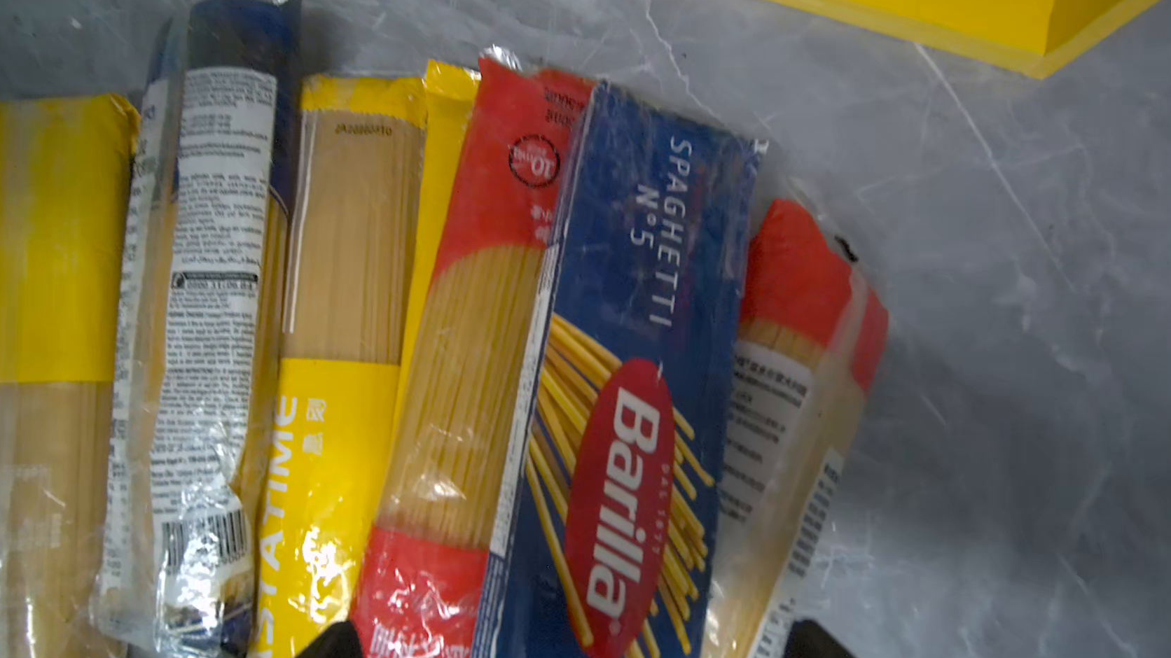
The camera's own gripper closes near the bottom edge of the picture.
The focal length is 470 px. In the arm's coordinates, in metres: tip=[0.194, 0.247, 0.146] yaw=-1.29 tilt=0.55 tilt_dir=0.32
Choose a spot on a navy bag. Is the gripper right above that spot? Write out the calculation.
Navy bag: at (195, 349)
Where the gripper would land: (567, 575)
Gap right in the picture ≈ -0.155 m
Gap up in the picture ≈ 0.070 m
Picture right, in the arm's axes = (cos(yaw), sin(yaw)) = (cos(-1.29), sin(-1.29)) = (0.277, -0.961)
Picture up, in the arm's axes = (-sin(yaw), cos(yaw)) = (0.961, 0.277)
Move = gap right · picture right + gap up · picture up = -0.155 · (0.277, -0.961) + 0.070 · (0.961, 0.277) = (0.024, 0.168) m
Target = tip + move = (0.194, 0.247) + (0.024, 0.168) = (0.218, 0.415) m
Distance to move = √(0.024² + 0.168²) = 0.170 m
Lined up (within 0.02 m)? 0.170 ≥ 0.02, so no
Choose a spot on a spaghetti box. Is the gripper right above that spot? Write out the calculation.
Spaghetti box: at (617, 407)
Where the gripper would land: (567, 575)
Gap right in the picture ≈ 0.015 m
Gap up in the picture ≈ 0.046 m
Picture right, in the arm's axes = (cos(yaw), sin(yaw)) = (cos(-1.29), sin(-1.29)) = (0.277, -0.961)
Picture up, in the arm's axes = (-sin(yaw), cos(yaw)) = (0.961, 0.277)
Move = gap right · picture right + gap up · picture up = 0.015 · (0.277, -0.961) + 0.046 · (0.961, 0.277) = (0.048, -0.002) m
Target = tip + move = (0.194, 0.247) + (0.048, -0.002) = (0.242, 0.245) m
Distance to move = √(0.048² + (-0.002)²) = 0.048 m
Lined up (within 0.02 m)? 0.048 ≥ 0.02, so no
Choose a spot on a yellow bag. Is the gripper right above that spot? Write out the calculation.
Yellow bag: at (12, 407)
Where the gripper would land: (567, 575)
Gap right in the picture ≈ -0.239 m
Gap up in the picture ≈ 0.047 m
Picture right, in the arm's axes = (cos(yaw), sin(yaw)) = (cos(-1.29), sin(-1.29)) = (0.277, -0.961)
Picture up, in the arm's axes = (-sin(yaw), cos(yaw)) = (0.961, 0.277)
Move = gap right · picture right + gap up · picture up = -0.239 · (0.277, -0.961) + 0.047 · (0.961, 0.277) = (-0.021, 0.243) m
Target = tip + move = (0.194, 0.247) + (-0.021, 0.243) = (0.173, 0.490) m
Distance to move = √((-0.021)² + 0.243²) = 0.244 m
Lined up (within 0.02 m)? 0.244 ≥ 0.02, so no
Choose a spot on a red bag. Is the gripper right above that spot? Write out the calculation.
Red bag: at (449, 349)
Where the gripper would land: (567, 575)
Gap right in the picture ≈ -0.047 m
Gap up in the picture ≈ 0.068 m
Picture right, in the arm's axes = (cos(yaw), sin(yaw)) = (cos(-1.29), sin(-1.29)) = (0.277, -0.961)
Picture up, in the arm's axes = (-sin(yaw), cos(yaw)) = (0.961, 0.277)
Move = gap right · picture right + gap up · picture up = -0.047 · (0.277, -0.961) + 0.068 · (0.961, 0.277) = (0.052, 0.064) m
Target = tip + move = (0.194, 0.247) + (0.052, 0.064) = (0.246, 0.311) m
Distance to move = √(0.052² + 0.064²) = 0.082 m
Lined up (within 0.02 m)? 0.082 ≥ 0.02, so no
